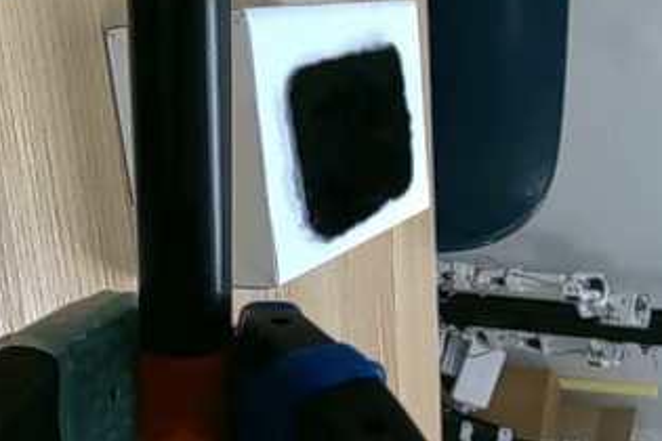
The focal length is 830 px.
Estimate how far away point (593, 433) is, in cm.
215.2
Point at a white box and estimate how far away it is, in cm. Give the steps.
Location: (276, 38)
Endpoints: (319, 4), (333, 256)
Size in pixels = √((333 - 319)² + (256 - 4)²) = 252 px
Physical size ≈ 11.0 cm
Distance = focal length × physical size / size in pixels = 830 × 11.0 / 252 = 36.2 cm
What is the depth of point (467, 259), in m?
1.961
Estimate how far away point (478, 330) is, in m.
1.943
